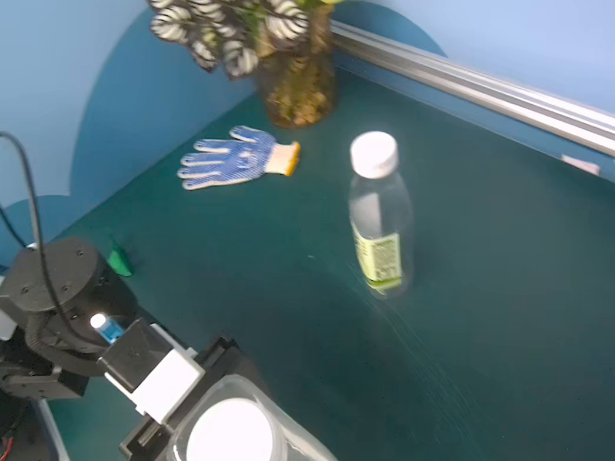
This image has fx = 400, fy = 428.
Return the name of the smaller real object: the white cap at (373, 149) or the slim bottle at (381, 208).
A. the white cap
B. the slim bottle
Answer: A. the white cap
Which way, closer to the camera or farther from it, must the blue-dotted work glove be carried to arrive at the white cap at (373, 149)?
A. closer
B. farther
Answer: A. closer
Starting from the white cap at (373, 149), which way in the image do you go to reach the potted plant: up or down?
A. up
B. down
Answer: A. up
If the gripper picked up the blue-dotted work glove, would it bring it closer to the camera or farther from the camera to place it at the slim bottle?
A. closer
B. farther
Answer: A. closer
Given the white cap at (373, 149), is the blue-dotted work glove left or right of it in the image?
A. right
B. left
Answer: B. left
